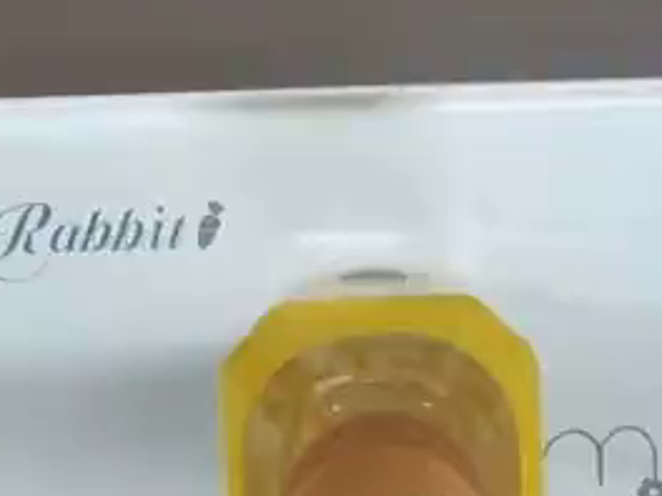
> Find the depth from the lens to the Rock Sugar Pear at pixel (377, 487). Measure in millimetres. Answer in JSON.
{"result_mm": 126}
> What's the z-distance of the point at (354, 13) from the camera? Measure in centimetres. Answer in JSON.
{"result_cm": 34.0}
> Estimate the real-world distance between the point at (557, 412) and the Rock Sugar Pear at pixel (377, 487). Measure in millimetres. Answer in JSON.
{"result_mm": 223}
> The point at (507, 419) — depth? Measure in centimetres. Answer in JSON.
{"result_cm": 16.0}
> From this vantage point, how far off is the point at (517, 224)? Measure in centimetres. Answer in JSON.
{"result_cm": 33.6}
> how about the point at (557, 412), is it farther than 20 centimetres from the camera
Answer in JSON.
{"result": true}
